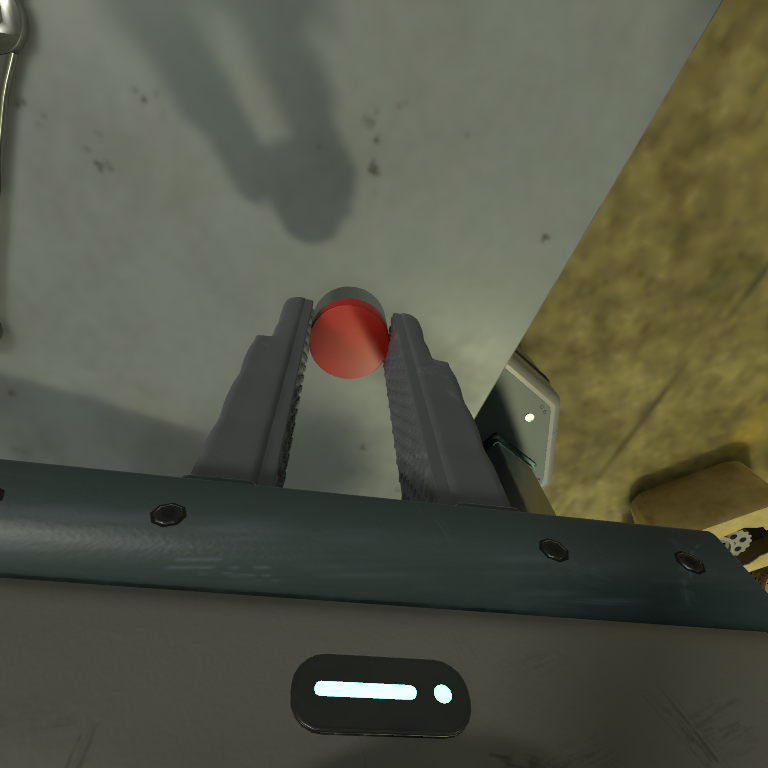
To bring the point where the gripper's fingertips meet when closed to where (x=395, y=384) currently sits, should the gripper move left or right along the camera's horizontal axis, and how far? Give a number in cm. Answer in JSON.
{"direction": "right", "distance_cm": 1.9}

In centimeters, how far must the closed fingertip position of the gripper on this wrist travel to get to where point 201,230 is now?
10.8

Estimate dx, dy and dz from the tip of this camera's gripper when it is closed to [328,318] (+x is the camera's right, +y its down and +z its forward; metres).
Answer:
(-0.007, -0.004, -0.014)

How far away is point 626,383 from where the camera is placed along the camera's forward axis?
134.2 cm

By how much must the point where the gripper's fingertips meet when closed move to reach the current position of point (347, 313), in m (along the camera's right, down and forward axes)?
(0.000, -0.006, -0.014)

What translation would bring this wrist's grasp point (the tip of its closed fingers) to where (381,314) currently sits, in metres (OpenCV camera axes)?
(0.014, -0.007, -0.005)

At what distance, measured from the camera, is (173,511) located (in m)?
0.069

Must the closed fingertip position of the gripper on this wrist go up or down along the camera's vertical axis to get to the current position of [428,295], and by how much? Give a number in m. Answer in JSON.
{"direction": "up", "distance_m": 0.028}

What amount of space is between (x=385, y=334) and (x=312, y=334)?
0.096 ft

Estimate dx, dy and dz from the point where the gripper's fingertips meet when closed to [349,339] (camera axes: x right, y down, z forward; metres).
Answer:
(0.001, 0.004, -0.009)

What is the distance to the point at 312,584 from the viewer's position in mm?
63

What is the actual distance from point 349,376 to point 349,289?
3.7 cm

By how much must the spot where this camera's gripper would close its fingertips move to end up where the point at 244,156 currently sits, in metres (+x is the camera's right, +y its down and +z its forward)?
(-0.053, -0.089, 0.030)

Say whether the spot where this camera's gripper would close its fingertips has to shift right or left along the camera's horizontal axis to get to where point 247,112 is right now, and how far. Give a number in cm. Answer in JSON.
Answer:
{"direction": "left", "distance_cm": 4.9}

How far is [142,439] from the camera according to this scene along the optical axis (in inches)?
12.11

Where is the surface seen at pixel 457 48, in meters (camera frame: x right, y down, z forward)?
(0.033, -0.153, 0.221)

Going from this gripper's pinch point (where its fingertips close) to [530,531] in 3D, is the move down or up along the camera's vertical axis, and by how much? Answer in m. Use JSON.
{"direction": "down", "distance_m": 0.046}

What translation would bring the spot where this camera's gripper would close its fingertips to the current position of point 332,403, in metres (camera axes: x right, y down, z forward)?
(-0.018, 0.034, 0.097)

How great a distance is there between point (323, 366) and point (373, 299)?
36 millimetres

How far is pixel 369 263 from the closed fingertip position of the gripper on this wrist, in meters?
0.073
